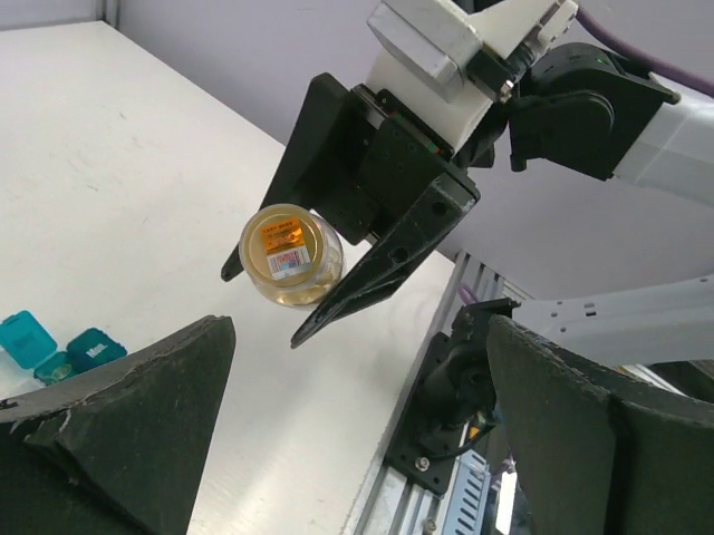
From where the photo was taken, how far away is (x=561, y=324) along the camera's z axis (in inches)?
14.72

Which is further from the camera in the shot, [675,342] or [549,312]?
[549,312]

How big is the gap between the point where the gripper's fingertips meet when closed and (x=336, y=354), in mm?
341

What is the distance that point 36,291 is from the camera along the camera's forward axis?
384 mm

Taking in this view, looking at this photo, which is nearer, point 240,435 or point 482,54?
point 482,54

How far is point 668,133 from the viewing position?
9.61 inches

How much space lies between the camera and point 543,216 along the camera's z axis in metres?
0.656

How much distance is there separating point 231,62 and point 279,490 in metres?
0.638

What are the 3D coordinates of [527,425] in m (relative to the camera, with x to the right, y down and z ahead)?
(0.043, 0.039, 0.111)

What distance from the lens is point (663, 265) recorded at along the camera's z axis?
0.628 meters

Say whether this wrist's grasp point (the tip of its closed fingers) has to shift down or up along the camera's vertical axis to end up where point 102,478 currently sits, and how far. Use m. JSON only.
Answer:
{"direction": "down", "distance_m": 0.018}

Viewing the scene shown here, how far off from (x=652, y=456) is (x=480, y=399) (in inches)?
14.49

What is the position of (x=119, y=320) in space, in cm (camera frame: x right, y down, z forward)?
(-21.9, 4.5, 40.1)

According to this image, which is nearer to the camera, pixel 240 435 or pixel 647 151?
pixel 647 151

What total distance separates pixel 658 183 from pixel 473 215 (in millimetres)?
430

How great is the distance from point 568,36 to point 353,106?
0.397 meters

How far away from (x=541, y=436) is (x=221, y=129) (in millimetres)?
653

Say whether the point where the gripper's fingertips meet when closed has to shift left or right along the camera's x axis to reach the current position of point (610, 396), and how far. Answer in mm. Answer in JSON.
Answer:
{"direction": "right", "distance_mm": 46}

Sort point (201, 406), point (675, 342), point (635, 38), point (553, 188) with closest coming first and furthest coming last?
point (201, 406)
point (675, 342)
point (635, 38)
point (553, 188)

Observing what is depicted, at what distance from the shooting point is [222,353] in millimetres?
140

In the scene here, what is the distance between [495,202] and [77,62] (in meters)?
0.639

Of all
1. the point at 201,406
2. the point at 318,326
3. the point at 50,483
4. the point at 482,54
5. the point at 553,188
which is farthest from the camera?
the point at 553,188

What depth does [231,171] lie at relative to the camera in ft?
1.977

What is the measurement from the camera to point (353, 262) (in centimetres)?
58.5

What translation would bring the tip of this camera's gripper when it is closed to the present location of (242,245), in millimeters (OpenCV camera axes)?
(-51, -30, 47)

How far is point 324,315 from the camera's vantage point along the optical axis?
0.769 feet

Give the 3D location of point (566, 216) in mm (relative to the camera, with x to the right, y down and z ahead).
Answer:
(309, -82, 643)
